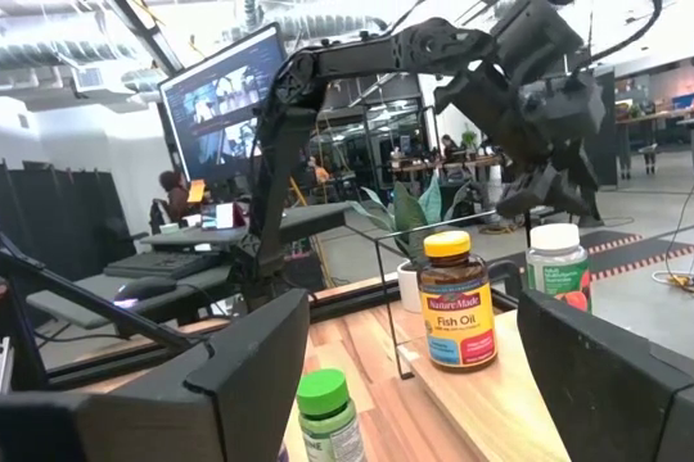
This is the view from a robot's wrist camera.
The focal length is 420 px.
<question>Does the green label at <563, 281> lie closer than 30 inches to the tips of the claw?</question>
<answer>yes</answer>
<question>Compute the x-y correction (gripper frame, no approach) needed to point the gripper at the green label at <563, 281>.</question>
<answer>7.2 inches to the right, 5.8 inches down</answer>
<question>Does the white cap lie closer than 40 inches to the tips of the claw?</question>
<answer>yes</answer>
